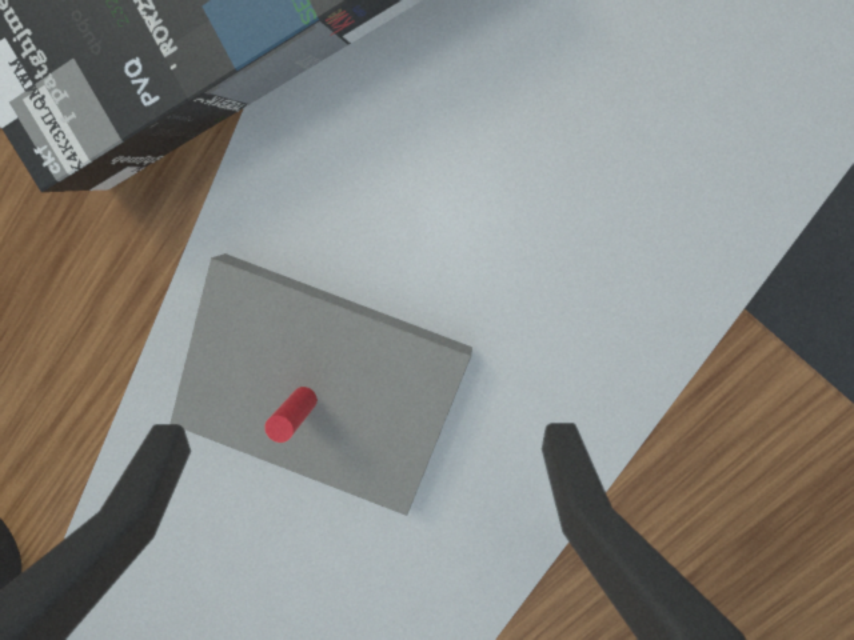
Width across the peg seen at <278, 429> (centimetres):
1.2
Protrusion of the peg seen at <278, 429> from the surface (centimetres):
3.3
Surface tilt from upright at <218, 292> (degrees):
90
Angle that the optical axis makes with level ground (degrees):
74
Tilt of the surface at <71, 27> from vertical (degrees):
90
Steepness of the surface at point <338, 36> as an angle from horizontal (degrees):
90
